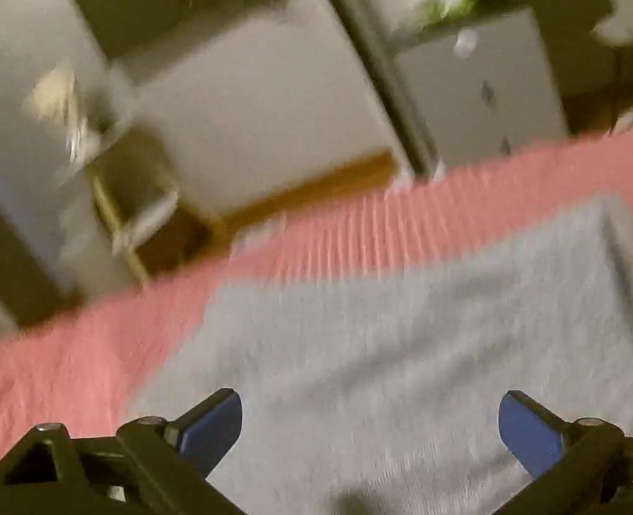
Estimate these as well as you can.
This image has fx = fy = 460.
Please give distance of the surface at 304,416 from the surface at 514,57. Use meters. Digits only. 1.20
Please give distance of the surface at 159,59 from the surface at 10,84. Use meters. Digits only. 1.05
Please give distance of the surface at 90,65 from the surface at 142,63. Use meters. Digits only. 0.31
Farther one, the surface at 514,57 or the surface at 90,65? surface at 90,65
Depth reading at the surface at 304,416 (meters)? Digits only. 0.24
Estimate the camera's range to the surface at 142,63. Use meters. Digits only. 1.85
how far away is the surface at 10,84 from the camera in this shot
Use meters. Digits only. 2.03
